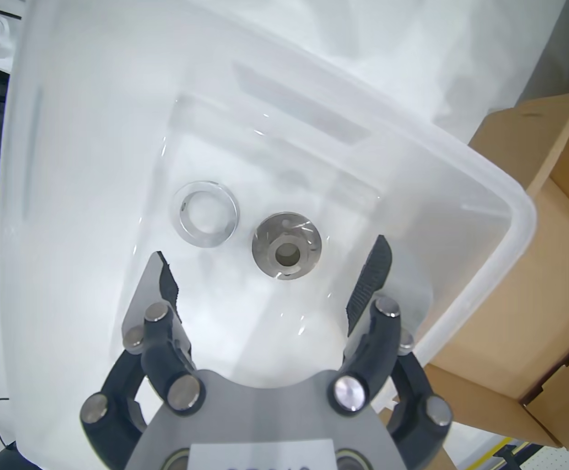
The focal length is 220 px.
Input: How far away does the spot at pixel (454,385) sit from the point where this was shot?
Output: About 23 centimetres.
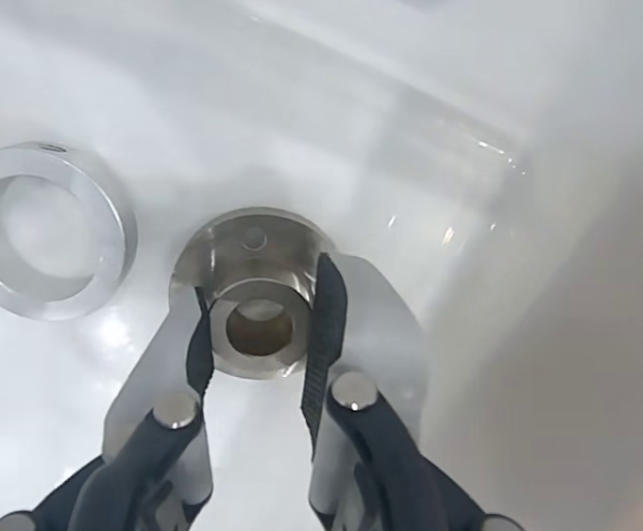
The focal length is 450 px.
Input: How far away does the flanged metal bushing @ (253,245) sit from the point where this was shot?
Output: About 12 centimetres.
